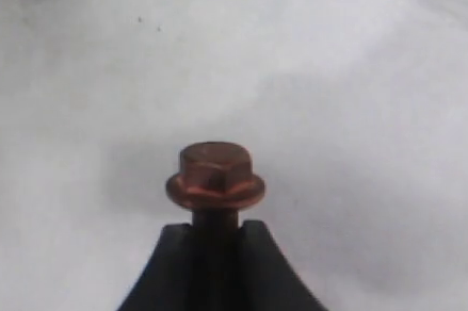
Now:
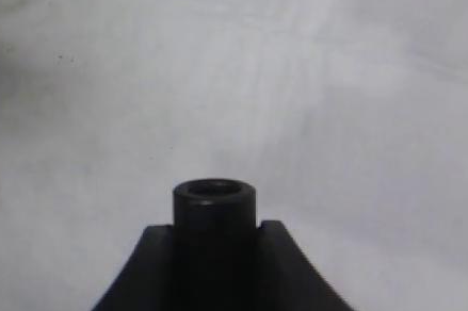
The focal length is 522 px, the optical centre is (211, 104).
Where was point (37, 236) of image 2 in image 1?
[73, 305]
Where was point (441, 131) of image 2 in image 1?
out of view
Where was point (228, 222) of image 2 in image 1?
moved
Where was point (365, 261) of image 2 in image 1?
out of view
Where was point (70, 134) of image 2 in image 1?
[148, 163]
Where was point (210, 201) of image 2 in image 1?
moved
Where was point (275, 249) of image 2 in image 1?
on the gripper
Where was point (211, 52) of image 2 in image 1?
[413, 74]
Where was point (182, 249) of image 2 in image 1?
on the gripper
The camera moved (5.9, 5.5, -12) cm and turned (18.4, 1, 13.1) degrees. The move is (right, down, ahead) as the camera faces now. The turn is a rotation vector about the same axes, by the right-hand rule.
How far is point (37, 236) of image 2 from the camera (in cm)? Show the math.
In image 1: (73, 305)
Lens distortion: small
Without the rotation = (73, 305) rotated by (-18.4, -1, -13.1) degrees = (114, 571)
Parallax in y = 571 - 236 = 335 px
Pixels from centre = 571 - 104 = 467 px
Depth = (focal length * move down - pixels from centre * move ahead) / parallax = (522 * 5.5 - 467 * (-12)) / 335 = (2871 - (-5604)) / 335 = 8475 / 335 = 25.3 cm
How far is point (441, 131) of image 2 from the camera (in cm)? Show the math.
In image 1: out of view, so can't triangulate
Depth ≈ 27.5 cm
